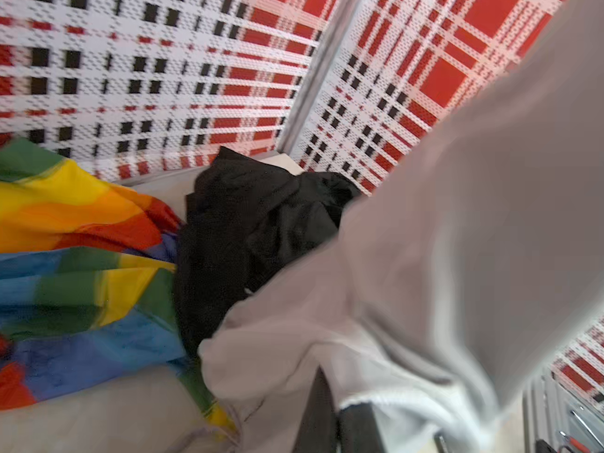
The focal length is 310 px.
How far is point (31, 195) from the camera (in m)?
0.36
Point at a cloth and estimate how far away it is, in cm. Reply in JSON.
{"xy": [12, 326], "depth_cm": 28.1}
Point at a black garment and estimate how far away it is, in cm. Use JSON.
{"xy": [264, 214], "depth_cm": 36.3}
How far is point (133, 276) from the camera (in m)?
0.35
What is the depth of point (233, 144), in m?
0.69
